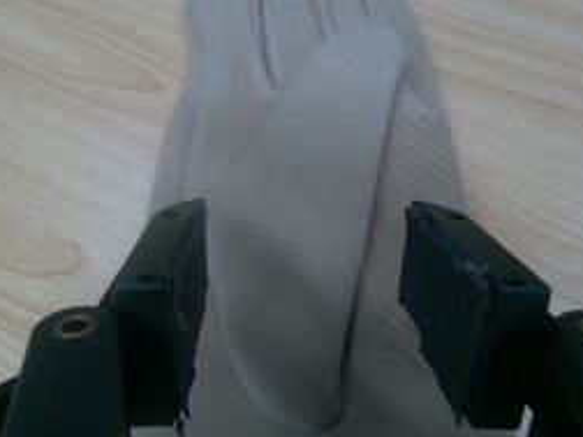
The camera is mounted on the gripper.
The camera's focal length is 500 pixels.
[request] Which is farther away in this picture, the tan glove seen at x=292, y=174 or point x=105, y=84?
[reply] point x=105, y=84
